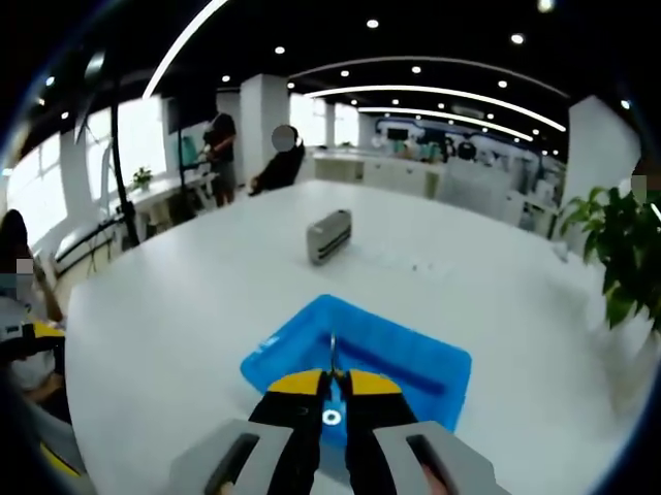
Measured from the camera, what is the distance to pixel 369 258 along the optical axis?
1.333 ft

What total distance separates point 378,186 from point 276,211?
208.2 centimetres

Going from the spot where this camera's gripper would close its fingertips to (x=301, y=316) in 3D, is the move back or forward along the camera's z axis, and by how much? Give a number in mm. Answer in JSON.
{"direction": "forward", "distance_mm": 86}

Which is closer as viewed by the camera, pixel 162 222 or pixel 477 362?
pixel 477 362

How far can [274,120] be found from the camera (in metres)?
3.082

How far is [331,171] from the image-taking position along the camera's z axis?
3.070 meters

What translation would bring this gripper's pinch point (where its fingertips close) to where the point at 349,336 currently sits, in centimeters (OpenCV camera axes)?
(1.4, 2.1, 10.5)

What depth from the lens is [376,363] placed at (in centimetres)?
21.2

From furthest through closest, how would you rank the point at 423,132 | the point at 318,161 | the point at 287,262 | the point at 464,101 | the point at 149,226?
the point at 423,132, the point at 464,101, the point at 318,161, the point at 149,226, the point at 287,262

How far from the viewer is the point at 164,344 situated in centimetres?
21.1

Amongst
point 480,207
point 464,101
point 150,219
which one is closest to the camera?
point 480,207

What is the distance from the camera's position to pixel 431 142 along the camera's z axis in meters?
4.224

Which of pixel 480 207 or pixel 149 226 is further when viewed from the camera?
pixel 149 226

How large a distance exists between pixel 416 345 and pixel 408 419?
140 mm

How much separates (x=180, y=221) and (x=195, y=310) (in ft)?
7.469

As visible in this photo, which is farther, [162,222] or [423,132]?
[423,132]

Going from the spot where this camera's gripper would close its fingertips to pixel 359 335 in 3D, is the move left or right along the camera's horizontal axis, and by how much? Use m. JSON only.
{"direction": "right", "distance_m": 0.024}

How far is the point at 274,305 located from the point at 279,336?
109mm

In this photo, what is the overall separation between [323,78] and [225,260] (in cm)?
469.5

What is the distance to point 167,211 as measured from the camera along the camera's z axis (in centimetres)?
194.4

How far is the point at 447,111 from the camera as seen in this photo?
369.7 cm

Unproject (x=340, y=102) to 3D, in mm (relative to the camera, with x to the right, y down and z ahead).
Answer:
(176, -4223, 4671)

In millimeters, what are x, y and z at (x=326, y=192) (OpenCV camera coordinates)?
(-27, -277, 839)

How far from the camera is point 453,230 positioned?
54.6 cm

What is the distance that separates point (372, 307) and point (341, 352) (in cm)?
8.9

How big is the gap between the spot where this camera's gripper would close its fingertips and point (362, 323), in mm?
93

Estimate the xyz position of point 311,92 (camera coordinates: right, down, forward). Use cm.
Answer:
(-52.1, -397.9, 397.4)
